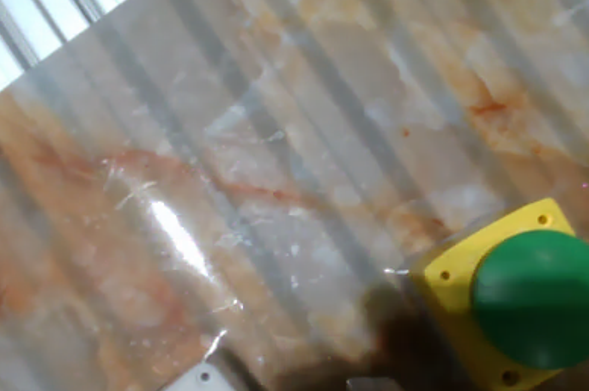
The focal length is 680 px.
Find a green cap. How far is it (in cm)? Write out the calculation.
Pixel: (544, 288)
Edge pixels: (544, 231), (544, 369)
Size in the image = 369 - 231 = 138 px
Physical size ≈ 5.9 cm
Depth = focal length * physical size / size in the image = 680 * 5.9 / 138 = 29.1 cm
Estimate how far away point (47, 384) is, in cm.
38.2
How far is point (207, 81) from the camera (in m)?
0.388
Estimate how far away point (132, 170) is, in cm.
38.6
